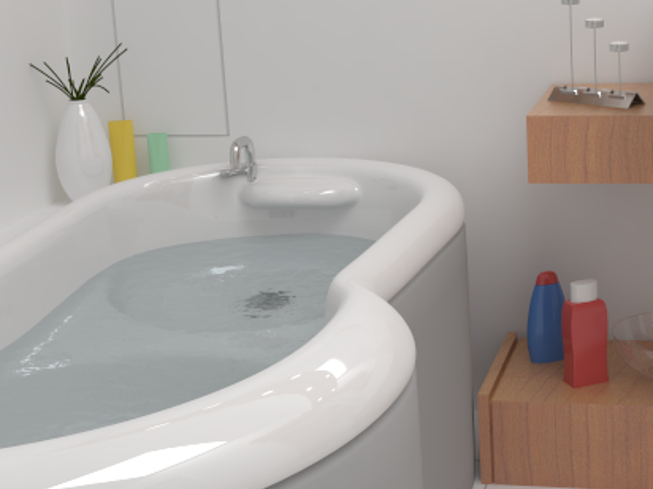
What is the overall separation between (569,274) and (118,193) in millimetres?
922

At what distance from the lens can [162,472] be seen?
129 centimetres

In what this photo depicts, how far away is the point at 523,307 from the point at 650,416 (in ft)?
1.53

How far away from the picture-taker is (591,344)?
8.64 feet

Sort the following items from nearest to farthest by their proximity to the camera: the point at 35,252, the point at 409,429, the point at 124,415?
the point at 409,429 < the point at 124,415 < the point at 35,252

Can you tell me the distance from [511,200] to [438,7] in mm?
422

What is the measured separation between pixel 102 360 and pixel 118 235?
21.9 inches

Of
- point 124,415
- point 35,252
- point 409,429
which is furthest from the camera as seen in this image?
point 35,252

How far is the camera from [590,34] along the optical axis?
108 inches

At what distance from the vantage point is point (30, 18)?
9.49 ft

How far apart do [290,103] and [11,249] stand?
31.3 inches

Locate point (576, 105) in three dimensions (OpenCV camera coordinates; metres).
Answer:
(0.45, -0.25, 2.52)

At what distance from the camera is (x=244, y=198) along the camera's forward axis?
9.35 ft

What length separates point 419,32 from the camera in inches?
111

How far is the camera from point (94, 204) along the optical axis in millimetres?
2660

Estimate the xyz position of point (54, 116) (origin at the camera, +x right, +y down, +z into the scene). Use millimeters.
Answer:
(-564, -270, 2998)

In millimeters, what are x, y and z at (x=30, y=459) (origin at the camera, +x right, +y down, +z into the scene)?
(-259, 190, 1286)

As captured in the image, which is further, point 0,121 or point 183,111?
point 183,111

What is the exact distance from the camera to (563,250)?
9.41 ft

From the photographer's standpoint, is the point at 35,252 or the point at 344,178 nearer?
the point at 35,252

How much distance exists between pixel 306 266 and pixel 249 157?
35 centimetres

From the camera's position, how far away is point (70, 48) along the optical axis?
305 centimetres
